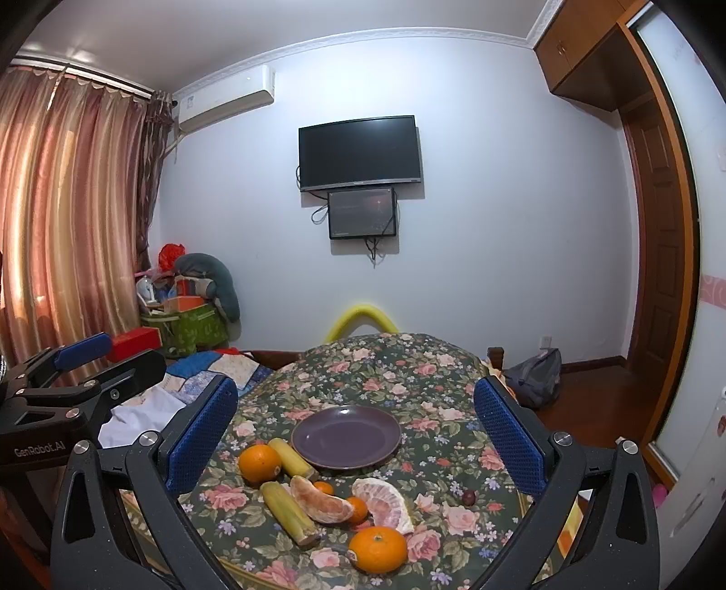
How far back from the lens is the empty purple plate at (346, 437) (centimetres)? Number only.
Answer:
47.0
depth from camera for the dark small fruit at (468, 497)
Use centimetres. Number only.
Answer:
30.2
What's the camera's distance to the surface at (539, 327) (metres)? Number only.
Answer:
1.584
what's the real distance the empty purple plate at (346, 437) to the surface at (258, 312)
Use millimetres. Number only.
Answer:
1563
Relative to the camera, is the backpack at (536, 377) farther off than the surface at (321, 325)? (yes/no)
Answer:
No
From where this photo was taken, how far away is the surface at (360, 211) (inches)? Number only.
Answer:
61.5
